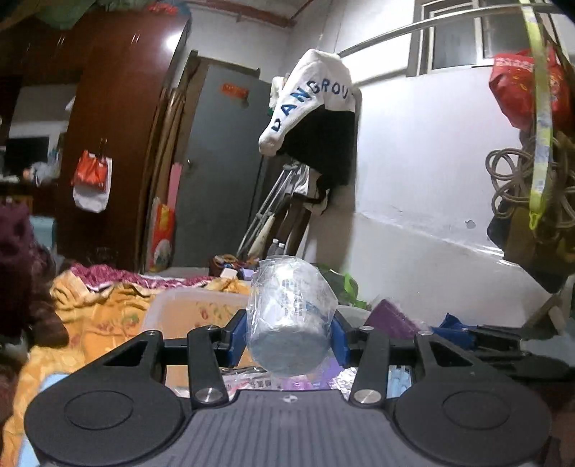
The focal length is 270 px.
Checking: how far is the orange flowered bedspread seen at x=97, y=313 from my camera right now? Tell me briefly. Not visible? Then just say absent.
The depth is 741 mm.
